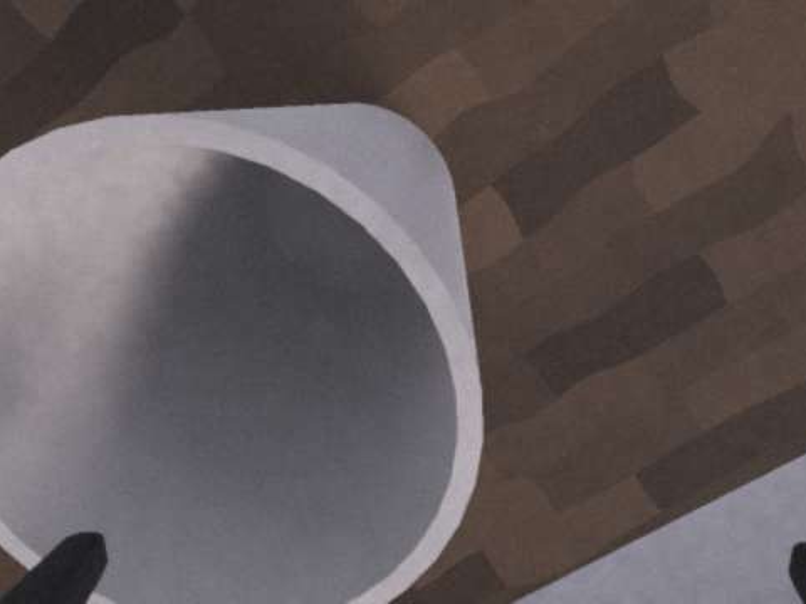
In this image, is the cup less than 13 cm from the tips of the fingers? Yes
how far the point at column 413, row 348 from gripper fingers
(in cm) ~6.5 cm
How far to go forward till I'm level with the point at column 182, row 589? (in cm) ~1.0 cm
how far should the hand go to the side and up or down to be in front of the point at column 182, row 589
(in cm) 3.8 cm to the left, 1.5 cm down
